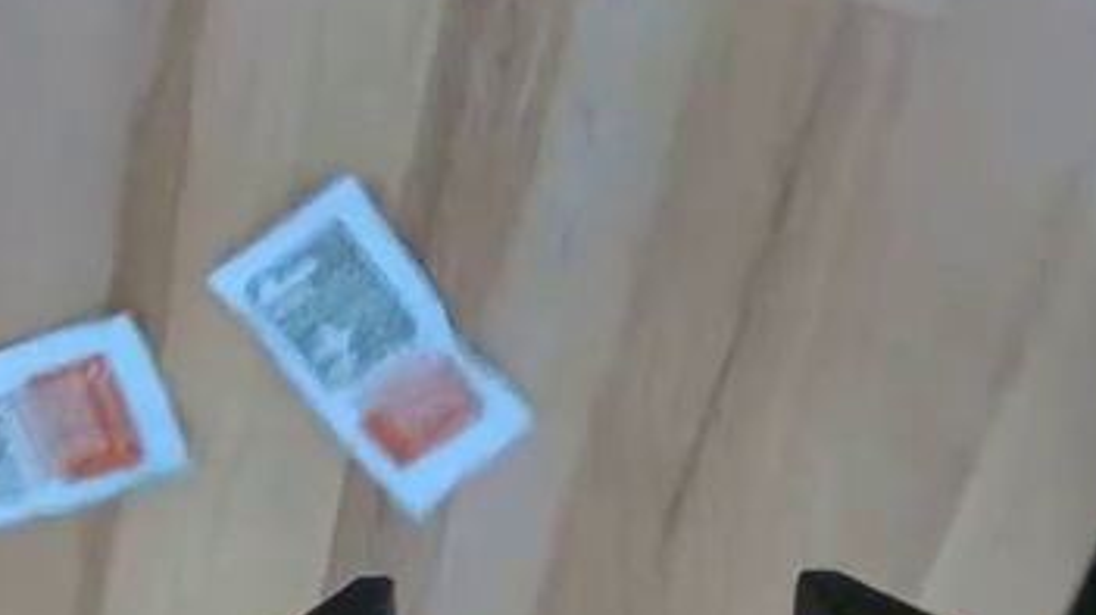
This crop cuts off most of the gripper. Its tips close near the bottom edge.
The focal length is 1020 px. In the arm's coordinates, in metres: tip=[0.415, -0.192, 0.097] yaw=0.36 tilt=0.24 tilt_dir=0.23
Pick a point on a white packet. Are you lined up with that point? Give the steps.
White packet: at (332, 291)
Going straight down, the gripper lands at: (438, 361)
Error right in the image ≈ -0.019 m
Error up in the image ≈ 0.015 m
Image right, in the arm's axes = (cos(yaw), sin(yaw)) = (cos(0.36), sin(0.36)) = (0.936, 0.352)
Image up, in the arm's axes = (-sin(yaw), cos(yaw)) = (-0.352, 0.936)
Move = error right × image right + error up × image up = -0.019 × (0.936, 0.352) + 0.015 × (-0.352, 0.936) = (-0.023, 0.007) m
New position = tip + move = (0.415, -0.192) + (-0.023, 0.007) = (0.392, -0.185) m
Distance to move = √((-0.023)² + 0.007²) = 0.024 m
Lined up (within 0.02 m)? 0.024 ≥ 0.02, so no
